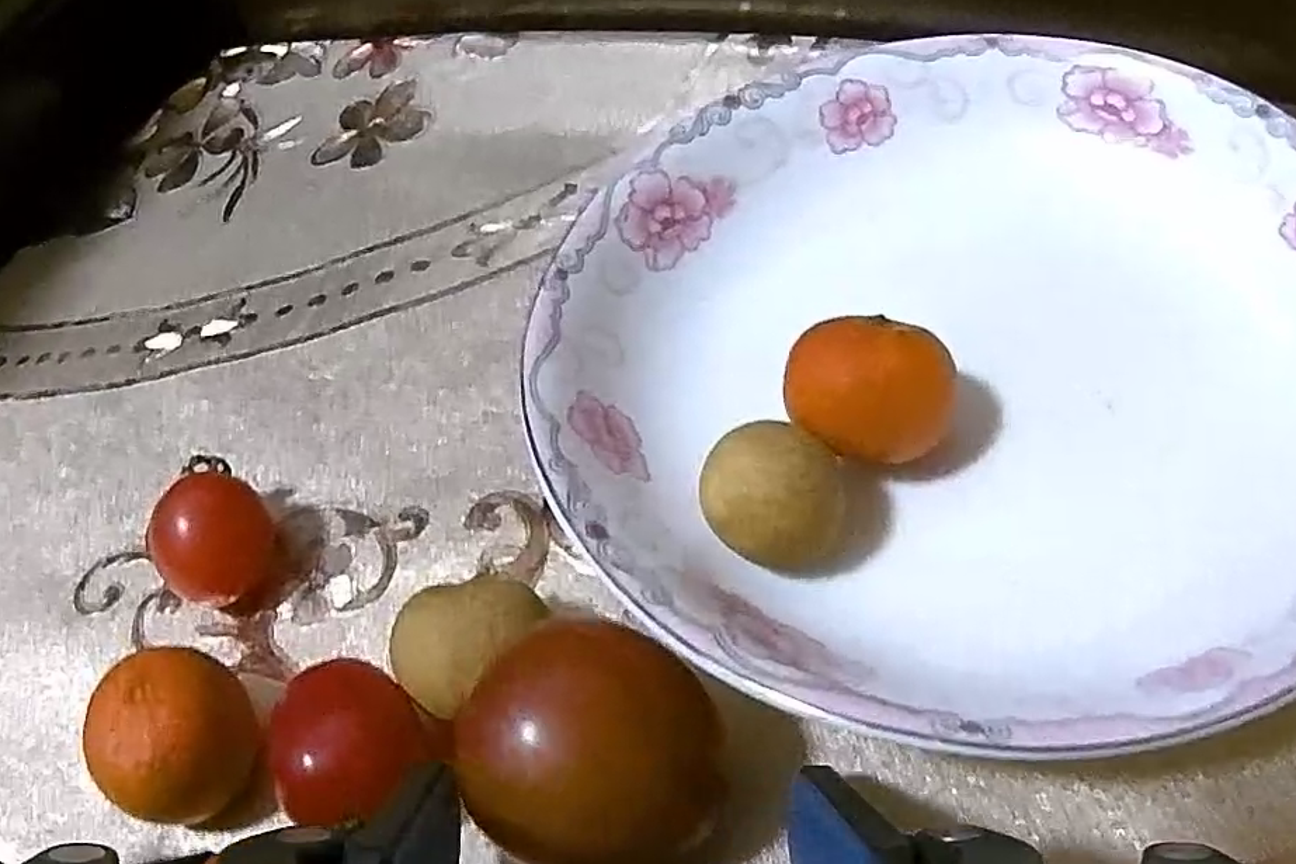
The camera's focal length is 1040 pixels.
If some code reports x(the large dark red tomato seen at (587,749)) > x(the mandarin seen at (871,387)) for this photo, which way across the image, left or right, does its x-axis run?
left
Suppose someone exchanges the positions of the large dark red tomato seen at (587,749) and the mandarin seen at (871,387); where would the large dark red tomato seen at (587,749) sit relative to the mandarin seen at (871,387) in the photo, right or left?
right
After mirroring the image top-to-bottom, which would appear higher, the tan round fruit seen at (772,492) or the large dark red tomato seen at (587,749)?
the large dark red tomato
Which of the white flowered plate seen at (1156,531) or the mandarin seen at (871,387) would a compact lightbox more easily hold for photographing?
the mandarin
